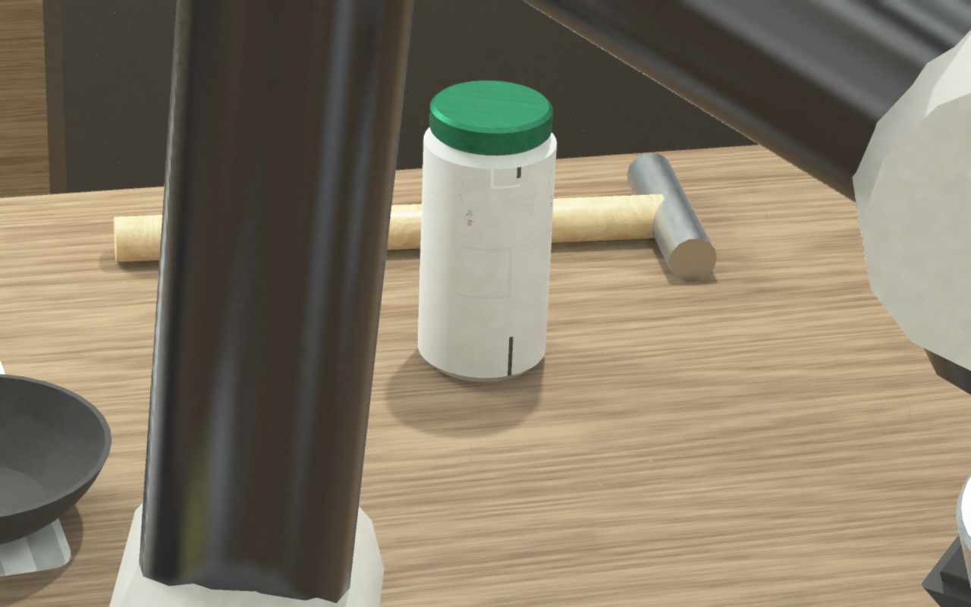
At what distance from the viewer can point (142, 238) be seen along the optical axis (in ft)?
5.111

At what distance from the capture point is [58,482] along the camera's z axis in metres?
1.351

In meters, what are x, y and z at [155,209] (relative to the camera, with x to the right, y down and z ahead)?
(-0.188, -0.054, 1.632)

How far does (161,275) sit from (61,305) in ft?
1.900

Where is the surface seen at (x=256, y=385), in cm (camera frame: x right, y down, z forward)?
(-7.5, 2.7, 94.8)

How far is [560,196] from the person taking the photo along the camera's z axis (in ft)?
5.464

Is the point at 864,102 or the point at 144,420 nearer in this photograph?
the point at 864,102

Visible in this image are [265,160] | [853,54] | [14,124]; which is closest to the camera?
[853,54]

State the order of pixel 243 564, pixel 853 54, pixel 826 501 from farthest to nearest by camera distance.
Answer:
pixel 826 501, pixel 243 564, pixel 853 54

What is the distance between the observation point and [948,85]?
2.724 ft

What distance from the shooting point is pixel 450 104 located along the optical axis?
142.5 centimetres

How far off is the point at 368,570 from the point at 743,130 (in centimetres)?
26.2

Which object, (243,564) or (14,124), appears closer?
(243,564)

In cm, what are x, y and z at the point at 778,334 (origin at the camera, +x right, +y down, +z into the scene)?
(15.6, 1.7, 152.7)

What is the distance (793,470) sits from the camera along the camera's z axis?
1.405m

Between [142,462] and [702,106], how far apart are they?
1.896 feet

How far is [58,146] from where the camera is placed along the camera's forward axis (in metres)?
2.716

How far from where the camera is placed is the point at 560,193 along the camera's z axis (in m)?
1.669

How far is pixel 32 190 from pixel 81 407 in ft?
5.758

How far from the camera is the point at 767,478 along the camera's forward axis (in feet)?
4.586

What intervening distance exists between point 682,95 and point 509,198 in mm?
540

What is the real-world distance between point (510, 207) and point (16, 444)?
0.876 ft

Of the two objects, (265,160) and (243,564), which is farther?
(243,564)
